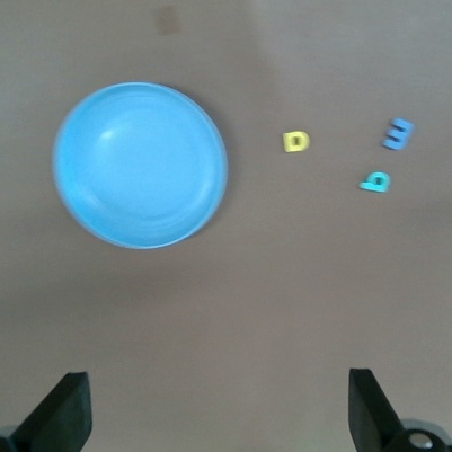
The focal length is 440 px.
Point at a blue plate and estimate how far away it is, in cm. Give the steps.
Pixel: (141, 164)
Edges: (53, 165), (227, 165)
Span in the image = 227 − 53 = 174 px
Actual span ≈ 20.2 cm
Distance = focal length × actual span / span in the image = 440 × 20.2 / 174 = 51.1 cm
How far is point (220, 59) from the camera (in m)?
0.511
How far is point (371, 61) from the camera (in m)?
0.519
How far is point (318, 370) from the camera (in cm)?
62.2
